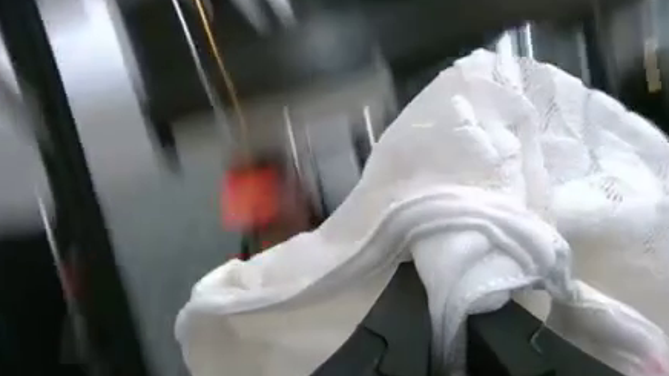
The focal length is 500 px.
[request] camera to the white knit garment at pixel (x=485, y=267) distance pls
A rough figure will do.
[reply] 89 mm.
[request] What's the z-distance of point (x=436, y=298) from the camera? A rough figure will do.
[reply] 86 mm.
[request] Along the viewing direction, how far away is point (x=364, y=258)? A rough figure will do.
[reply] 106 mm.
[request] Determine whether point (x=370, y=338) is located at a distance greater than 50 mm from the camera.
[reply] Yes.
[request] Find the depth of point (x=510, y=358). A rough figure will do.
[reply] 62 mm.
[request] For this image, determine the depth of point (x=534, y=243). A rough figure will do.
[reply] 90 mm.
